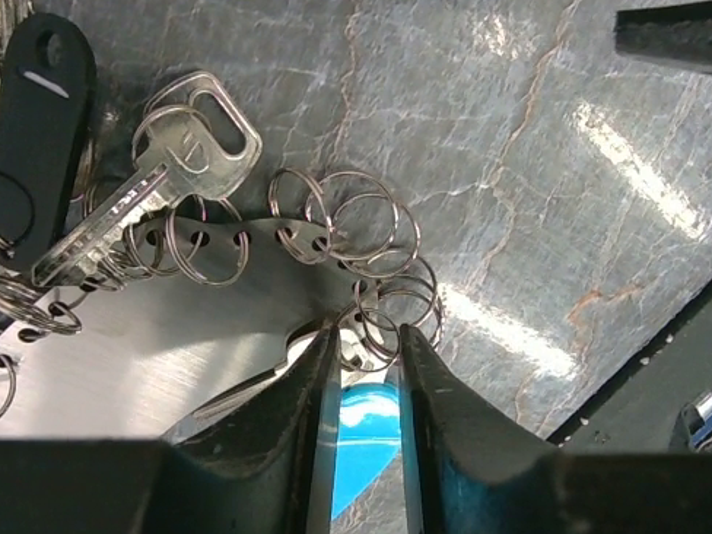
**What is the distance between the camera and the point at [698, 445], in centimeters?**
23.6 centimeters

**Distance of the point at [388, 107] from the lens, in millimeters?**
132 millimeters

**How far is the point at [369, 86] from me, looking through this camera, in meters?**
0.129 meters

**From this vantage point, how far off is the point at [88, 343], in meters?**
0.144 meters

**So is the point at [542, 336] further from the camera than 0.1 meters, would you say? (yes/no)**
yes

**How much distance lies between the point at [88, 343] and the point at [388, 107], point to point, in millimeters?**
94 millimeters

